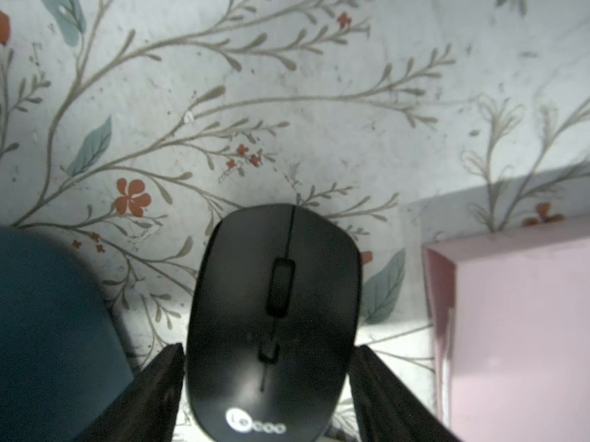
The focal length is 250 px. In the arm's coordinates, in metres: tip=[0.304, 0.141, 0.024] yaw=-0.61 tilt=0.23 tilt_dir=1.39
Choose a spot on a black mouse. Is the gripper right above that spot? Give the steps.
Black mouse: pixel (273, 319)
Where the gripper would land: (271, 358)
Offset right in the picture ≈ 0.002 m
Offset up in the picture ≈ 0.023 m
Picture right, in the arm's axes = (cos(yaw), sin(yaw)) = (cos(-0.61), sin(-0.61)) = (0.820, -0.573)
Picture up, in the arm's axes = (-sin(yaw), cos(yaw)) = (0.573, 0.820)
Move = offset right × picture right + offset up × picture up = 0.002 × (0.820, -0.573) + 0.023 × (0.573, 0.820) = (0.015, 0.018) m
New position = tip + move = (0.304, 0.141) + (0.015, 0.018) = (0.319, 0.159) m
Distance to move = √(0.015² + 0.018²) = 0.023 m
Lined up (within 0.02 m)? 0.023 ≥ 0.02, so no
